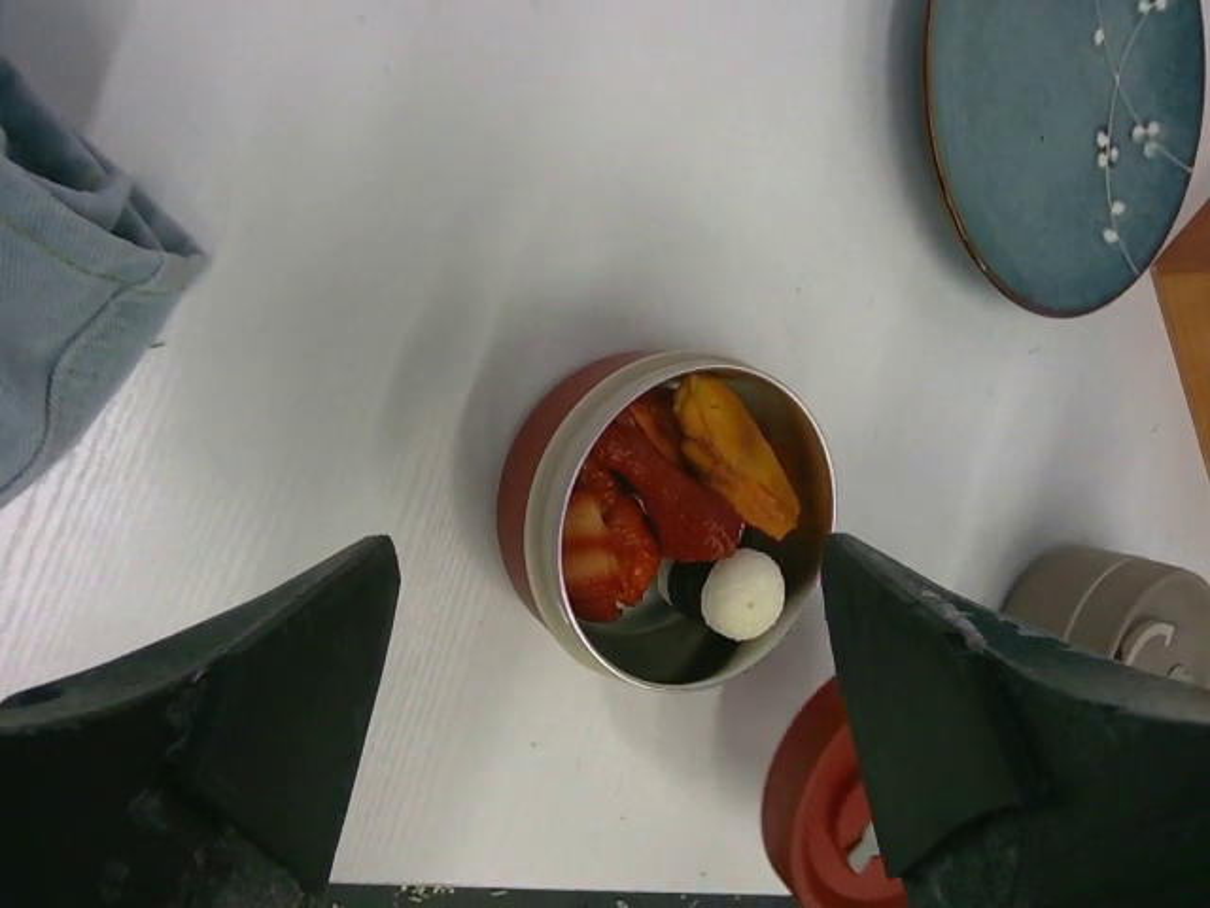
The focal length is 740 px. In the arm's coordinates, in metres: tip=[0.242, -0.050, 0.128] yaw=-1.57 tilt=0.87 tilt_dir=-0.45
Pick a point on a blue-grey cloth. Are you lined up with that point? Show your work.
Blue-grey cloth: pixel (76, 284)
Where the gripper would land, going straight down: (448, 472)
Offset right in the image ≈ -0.096 m
Offset up in the image ≈ 0.056 m
Image right, in the arm's axes = (cos(yaw), sin(yaw)) = (cos(-1.57), sin(-1.57)) = (0.001, -1.000)
Image up, in the arm's axes = (-sin(yaw), cos(yaw)) = (1.000, 0.001)
Move = offset right × image right + offset up × image up = -0.096 × (0.001, -1.000) + 0.056 × (1.000, 0.001) = (0.056, 0.096) m
New position = tip + move = (0.242, -0.050) + (0.056, 0.096) = (0.298, 0.046) m
Length of the move = √(0.056² + 0.096²) = 0.111 m
Lined up (within 0.02 m)? 0.111 ≥ 0.02, so no
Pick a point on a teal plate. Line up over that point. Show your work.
Teal plate: pixel (1069, 142)
Where the gripper would land, going straight down: (448, 472)
Offset right in the image ≈ 0.316 m
Offset up in the image ≈ 0.148 m
Image right, in the arm's axes = (cos(yaw), sin(yaw)) = (cos(-1.57), sin(-1.57)) = (0.001, -1.000)
Image up, in the arm's axes = (-sin(yaw), cos(yaw)) = (1.000, 0.001)
Move = offset right × image right + offset up × image up = 0.316 × (0.001, -1.000) + 0.148 × (1.000, 0.001) = (0.148, -0.316) m
New position = tip + move = (0.242, -0.050) + (0.148, -0.316) = (0.390, -0.366) m
Length of the move = √(0.148² + (-0.316)²) = 0.349 m
Lined up to begin with (within 0.02 m)? 0.349 ≥ 0.02, so no
